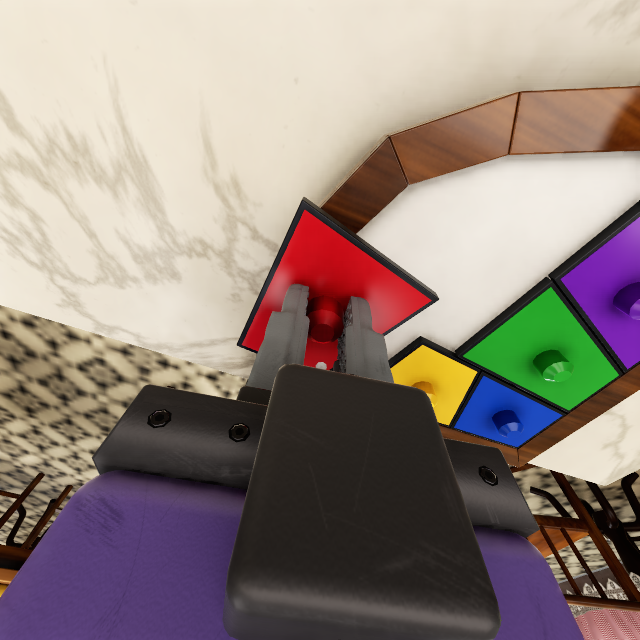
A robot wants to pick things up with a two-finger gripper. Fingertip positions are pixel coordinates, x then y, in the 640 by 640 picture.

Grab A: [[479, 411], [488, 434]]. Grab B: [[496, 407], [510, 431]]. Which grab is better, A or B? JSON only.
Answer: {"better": "B", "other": "slips"}

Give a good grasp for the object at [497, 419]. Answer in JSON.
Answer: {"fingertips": [[472, 427], [541, 410]]}

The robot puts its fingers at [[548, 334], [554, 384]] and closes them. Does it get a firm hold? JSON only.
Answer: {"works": true}

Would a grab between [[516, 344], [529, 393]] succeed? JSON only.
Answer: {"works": false, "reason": "slips"}

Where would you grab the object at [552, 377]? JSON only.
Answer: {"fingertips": [[517, 354], [582, 368]]}

